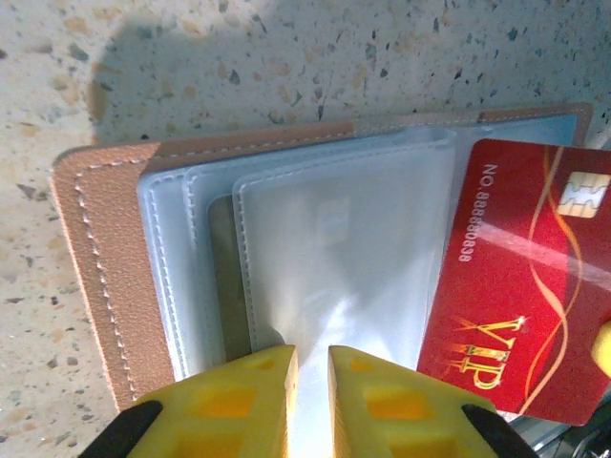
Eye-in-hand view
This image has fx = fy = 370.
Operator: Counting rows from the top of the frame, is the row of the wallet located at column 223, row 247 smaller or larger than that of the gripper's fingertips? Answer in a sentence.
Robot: The row number is smaller for the wallet located at column 223, row 247.
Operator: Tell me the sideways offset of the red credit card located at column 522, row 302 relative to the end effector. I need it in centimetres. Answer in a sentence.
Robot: To be in line with the red credit card located at column 522, row 302, the fingertips should slide 5.9 centimetres right.
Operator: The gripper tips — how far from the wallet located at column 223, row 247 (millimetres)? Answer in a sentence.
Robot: Right now, the wallet located at column 223, row 247 is 40 millimetres from the gripper tips.
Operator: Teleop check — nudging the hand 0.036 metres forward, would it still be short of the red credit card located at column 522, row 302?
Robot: Nope
